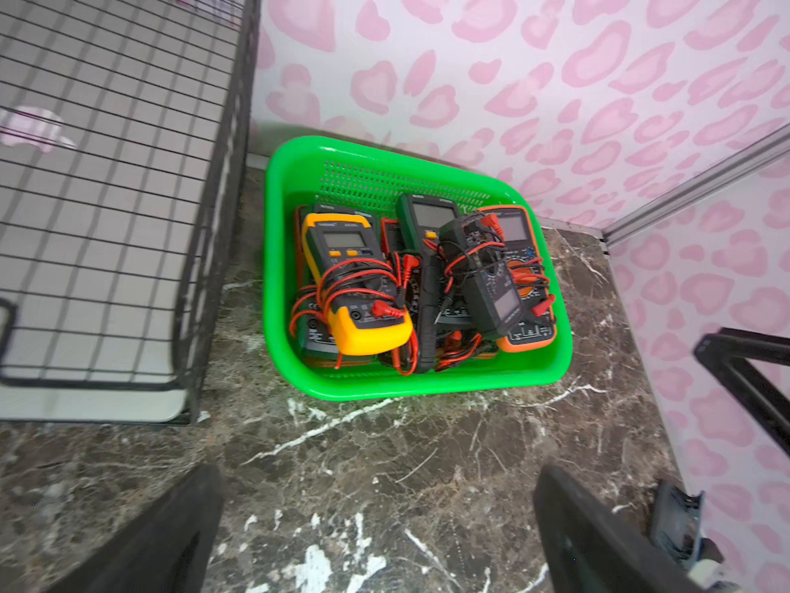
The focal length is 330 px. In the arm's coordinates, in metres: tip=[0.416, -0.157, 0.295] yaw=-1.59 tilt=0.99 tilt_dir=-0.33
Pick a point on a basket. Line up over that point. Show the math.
Basket: at (320, 169)
Spot straight below the gripper: (253, 473)
Gap right in the picture: about 0.015 m
Gap up in the picture: about 0.286 m
Picture right, in the arm's axes = (cos(yaw), sin(yaw)) = (cos(-1.59), sin(-1.59)) = (-0.019, -1.000)
Picture up, in the arm's axes = (-sin(yaw), cos(yaw)) = (1.000, -0.019)
Move = gap right * picture right + gap up * picture up = 0.015 * (-0.019, -1.000) + 0.286 * (1.000, -0.019) = (0.286, -0.020) m
New position = tip + move = (0.416, -0.157) + (0.286, -0.020) = (0.702, -0.177) m
Distance to move = sqrt(0.286^2 + (-0.020)^2) = 0.287 m
Already lined up (within 0.02 m)? 0.287 >= 0.02, so no
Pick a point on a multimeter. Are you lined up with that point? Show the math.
Multimeter: at (531, 334)
Spot straight below the gripper: (253, 473)
Gap right in the picture: about 0.279 m
Gap up in the picture: about 0.138 m
Picture right, in the arm's axes = (cos(yaw), sin(yaw)) = (cos(-1.59), sin(-1.59)) = (-0.019, -1.000)
Picture up, in the arm's axes = (-sin(yaw), cos(yaw)) = (1.000, -0.019)
Move = gap right * picture right + gap up * picture up = 0.279 * (-0.019, -1.000) + 0.138 * (1.000, -0.019) = (0.133, -0.282) m
New position = tip + move = (0.416, -0.157) + (0.133, -0.282) = (0.549, -0.439) m
Distance to move = sqrt(0.133^2 + (-0.282)^2) = 0.312 m
Lined up (within 0.02 m)? 0.312 >= 0.02, so no
